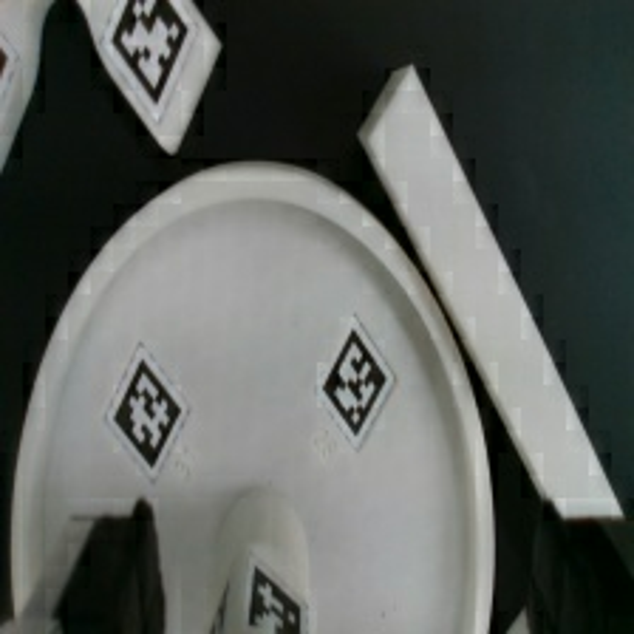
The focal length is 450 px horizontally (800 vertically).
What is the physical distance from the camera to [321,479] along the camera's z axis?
201 millimetres

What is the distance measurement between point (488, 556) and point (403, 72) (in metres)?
0.123

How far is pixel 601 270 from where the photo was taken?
0.653 feet

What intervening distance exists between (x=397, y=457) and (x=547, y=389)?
0.208 ft

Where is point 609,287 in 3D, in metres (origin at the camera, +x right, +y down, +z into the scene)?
(0.129, -0.006, 0.200)

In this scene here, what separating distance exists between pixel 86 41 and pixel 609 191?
0.720ft

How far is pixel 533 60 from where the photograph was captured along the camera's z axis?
18.6cm

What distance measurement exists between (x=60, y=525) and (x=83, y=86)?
10.7 cm

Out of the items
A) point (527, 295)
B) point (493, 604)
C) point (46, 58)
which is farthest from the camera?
point (493, 604)

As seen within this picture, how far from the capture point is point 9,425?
0.193 meters

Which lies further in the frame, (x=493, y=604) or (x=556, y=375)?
(x=493, y=604)

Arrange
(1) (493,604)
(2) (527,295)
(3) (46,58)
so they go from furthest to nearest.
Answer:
1. (1) (493,604)
2. (2) (527,295)
3. (3) (46,58)

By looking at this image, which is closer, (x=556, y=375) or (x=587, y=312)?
(x=556, y=375)

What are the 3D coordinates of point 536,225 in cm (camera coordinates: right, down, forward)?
(9.3, -2.1, 19.5)

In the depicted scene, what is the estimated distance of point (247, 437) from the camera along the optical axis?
197 mm

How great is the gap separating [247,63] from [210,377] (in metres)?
0.075

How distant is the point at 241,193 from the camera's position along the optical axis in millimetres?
175

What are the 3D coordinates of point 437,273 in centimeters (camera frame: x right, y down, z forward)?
(4.4, -0.8, 16.9)

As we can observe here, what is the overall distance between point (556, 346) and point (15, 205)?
233 millimetres

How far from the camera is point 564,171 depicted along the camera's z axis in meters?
0.193

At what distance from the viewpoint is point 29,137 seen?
17.8 centimetres

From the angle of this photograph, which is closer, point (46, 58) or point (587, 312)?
point (46, 58)

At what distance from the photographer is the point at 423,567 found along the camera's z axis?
210 millimetres
